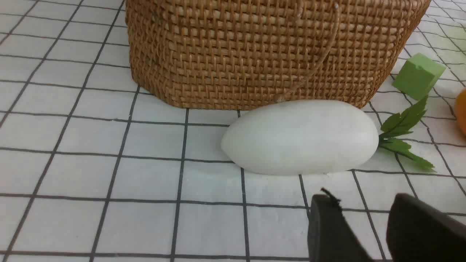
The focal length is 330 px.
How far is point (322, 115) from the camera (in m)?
0.24
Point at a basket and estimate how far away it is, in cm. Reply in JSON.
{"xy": [227, 54], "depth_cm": 26.1}
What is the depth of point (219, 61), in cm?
26.6
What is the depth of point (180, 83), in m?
0.28
